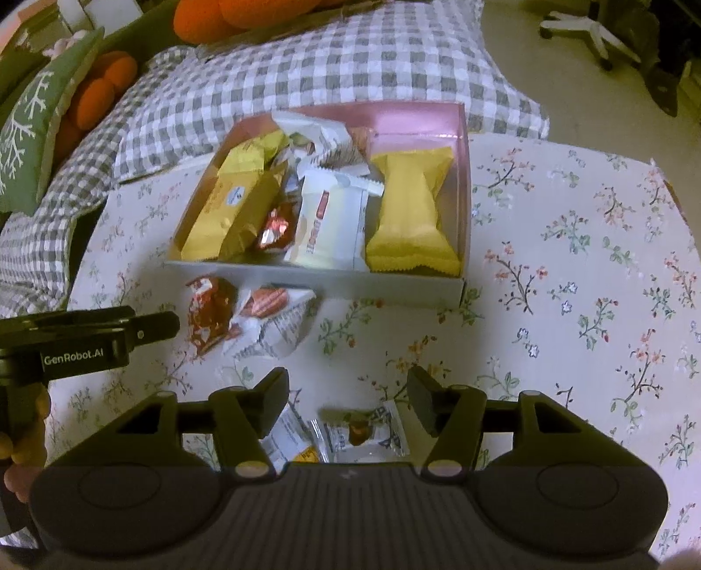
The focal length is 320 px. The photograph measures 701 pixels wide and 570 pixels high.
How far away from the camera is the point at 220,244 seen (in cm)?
26.3

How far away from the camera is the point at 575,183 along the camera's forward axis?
9.97 inches

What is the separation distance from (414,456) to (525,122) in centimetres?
35.2

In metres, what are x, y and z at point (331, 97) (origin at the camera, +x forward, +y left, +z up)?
(0.309, 0.016, 0.219)

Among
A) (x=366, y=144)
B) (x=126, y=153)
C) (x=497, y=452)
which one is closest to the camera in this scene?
(x=497, y=452)

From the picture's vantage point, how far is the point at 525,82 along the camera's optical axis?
826 mm

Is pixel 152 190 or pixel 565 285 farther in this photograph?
pixel 152 190

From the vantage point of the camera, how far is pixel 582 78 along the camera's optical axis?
0.800 m

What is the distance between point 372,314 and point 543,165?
0.233 meters

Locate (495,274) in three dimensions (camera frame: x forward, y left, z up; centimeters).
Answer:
(23.7, -11.7, 1.8)

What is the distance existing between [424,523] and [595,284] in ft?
0.867

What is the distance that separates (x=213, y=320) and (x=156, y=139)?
1.025 feet

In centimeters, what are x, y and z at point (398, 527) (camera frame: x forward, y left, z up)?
(4.1, -0.8, -3.5)

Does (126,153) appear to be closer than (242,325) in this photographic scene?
No

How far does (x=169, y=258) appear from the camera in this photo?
0.267 metres

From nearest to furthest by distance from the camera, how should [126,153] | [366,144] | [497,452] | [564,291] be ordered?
[497,452] < [564,291] < [366,144] < [126,153]

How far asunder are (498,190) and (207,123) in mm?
353

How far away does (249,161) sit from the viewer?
11.61 inches

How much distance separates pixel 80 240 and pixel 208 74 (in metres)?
0.307

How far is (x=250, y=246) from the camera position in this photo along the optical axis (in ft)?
0.824

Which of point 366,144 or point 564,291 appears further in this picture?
point 366,144

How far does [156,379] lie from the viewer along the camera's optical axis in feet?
0.880

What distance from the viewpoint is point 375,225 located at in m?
0.239
